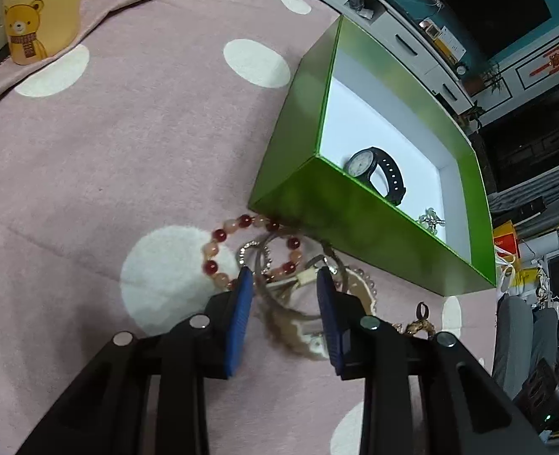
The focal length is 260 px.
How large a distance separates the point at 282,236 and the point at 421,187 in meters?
0.23

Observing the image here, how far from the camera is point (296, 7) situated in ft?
0.92

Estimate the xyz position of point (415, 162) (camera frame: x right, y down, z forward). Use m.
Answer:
(0.182, -0.084, 0.305)

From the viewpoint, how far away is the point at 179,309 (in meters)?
0.13

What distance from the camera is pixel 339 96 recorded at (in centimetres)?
25.2

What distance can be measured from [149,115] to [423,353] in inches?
7.53

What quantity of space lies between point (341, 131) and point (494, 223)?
7.505 feet

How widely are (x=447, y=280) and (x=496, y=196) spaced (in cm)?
246.4

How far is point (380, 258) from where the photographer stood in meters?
0.19

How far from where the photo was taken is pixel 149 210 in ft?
0.44

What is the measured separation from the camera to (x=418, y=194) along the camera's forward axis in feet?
0.94

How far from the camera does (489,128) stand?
79.36 inches

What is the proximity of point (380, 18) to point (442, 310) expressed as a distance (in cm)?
179.3

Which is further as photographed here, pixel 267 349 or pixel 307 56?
pixel 307 56

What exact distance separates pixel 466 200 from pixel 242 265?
1.021ft

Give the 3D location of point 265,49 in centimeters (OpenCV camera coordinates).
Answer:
(-1.5, -17.9, 21.7)

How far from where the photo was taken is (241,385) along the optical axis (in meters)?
0.13

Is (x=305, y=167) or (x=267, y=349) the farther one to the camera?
(x=267, y=349)

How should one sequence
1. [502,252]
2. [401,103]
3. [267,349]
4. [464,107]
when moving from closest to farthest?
[267,349], [401,103], [502,252], [464,107]

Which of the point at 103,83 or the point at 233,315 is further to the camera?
the point at 103,83

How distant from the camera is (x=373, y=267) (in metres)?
0.21

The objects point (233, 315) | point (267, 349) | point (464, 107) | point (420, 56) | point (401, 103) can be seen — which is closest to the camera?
point (233, 315)

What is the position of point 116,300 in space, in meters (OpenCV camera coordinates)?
(-0.085, 0.040, 0.112)
